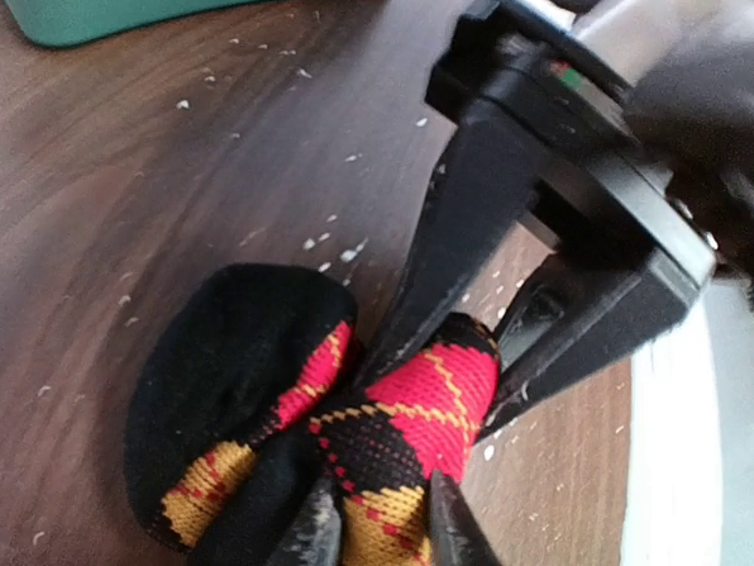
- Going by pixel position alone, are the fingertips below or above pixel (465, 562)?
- Above
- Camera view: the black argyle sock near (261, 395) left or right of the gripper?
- Left
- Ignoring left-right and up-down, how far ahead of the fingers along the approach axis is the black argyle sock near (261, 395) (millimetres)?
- Approximately 12 millimetres
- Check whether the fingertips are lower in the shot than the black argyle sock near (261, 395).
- Yes
